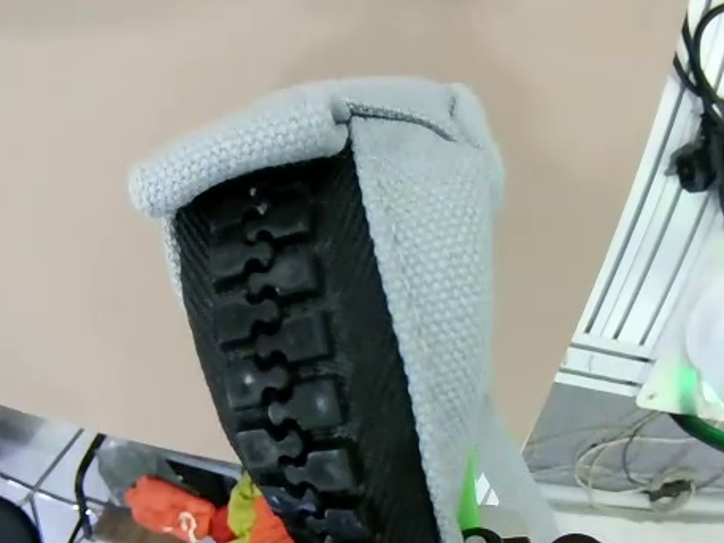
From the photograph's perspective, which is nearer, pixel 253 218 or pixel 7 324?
pixel 253 218

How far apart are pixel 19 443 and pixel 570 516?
1.89m

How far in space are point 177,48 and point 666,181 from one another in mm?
388

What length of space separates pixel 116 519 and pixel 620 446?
1575 mm

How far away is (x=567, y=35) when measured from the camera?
0.891ft

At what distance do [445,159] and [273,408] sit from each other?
42 millimetres

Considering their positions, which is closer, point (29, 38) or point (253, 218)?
point (253, 218)

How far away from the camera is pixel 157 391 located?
15.21 inches

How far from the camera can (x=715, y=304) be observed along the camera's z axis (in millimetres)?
452

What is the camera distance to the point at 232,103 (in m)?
0.30

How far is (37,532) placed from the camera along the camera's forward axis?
1371 mm

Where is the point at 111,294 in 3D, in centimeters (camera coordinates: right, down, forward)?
(-16.4, 1.3, 35.4)

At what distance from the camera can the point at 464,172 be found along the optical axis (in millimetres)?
81

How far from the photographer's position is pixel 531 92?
0.29 metres

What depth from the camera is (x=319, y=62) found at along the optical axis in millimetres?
287

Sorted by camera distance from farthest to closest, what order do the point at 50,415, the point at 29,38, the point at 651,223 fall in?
1. the point at 651,223
2. the point at 50,415
3. the point at 29,38

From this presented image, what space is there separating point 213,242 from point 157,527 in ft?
5.70

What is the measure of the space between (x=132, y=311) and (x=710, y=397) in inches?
20.80

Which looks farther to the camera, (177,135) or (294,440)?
(177,135)

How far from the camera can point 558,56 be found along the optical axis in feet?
0.91

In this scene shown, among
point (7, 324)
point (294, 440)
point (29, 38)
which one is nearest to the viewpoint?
point (294, 440)

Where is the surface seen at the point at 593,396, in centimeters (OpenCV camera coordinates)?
(61.4, 32.4, 141.9)

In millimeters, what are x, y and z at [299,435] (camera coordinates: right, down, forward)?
(-7, 18, 62)
